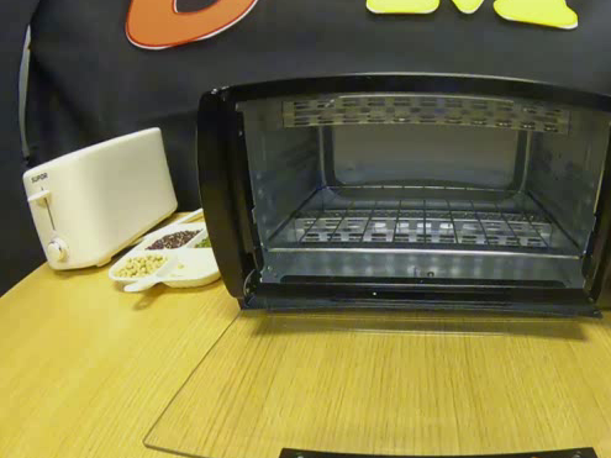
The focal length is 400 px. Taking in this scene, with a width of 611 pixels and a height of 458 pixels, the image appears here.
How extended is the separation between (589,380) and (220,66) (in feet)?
2.273

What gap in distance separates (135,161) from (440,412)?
529mm

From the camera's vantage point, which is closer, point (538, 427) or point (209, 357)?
point (538, 427)

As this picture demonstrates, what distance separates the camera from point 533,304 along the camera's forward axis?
0.811ft

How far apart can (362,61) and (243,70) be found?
0.628 ft

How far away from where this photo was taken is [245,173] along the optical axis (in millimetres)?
281

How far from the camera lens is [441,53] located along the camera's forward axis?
0.534 m

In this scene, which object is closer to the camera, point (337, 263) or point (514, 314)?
point (514, 314)

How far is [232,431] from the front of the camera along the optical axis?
0.204 m

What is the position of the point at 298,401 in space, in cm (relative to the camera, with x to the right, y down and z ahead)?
(-1.0, 11.7, 22.1)

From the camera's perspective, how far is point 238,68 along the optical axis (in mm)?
610

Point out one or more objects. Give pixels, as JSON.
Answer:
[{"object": "toaster", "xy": [95, 196]}, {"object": "wire rack", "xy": [422, 225]}, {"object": "table", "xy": [52, 396]}]

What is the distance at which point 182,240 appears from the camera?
48.2 centimetres

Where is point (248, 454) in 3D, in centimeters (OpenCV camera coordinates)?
(-4.1, 13.5, 18.4)

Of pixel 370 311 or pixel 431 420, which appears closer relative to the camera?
pixel 431 420

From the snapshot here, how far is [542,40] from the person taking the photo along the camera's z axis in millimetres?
480

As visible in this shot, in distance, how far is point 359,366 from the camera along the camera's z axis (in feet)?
0.803

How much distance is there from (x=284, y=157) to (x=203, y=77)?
1.263ft
